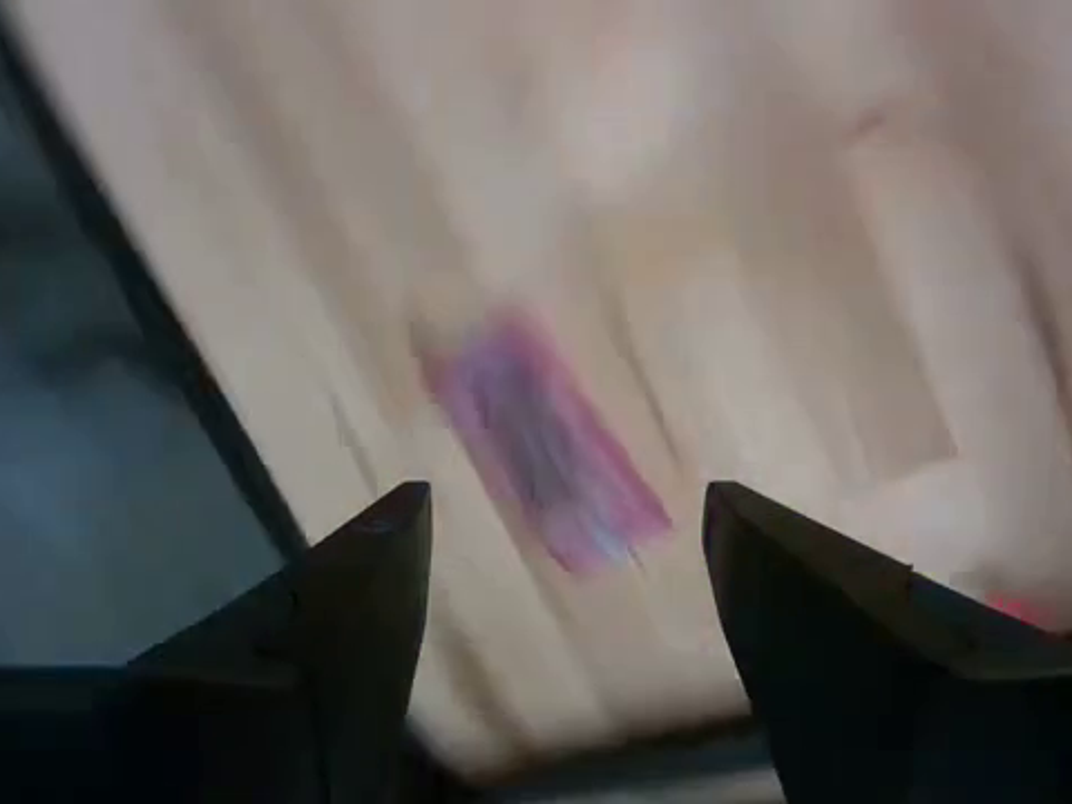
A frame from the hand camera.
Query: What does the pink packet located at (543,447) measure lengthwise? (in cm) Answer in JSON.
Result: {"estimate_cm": 11.8}
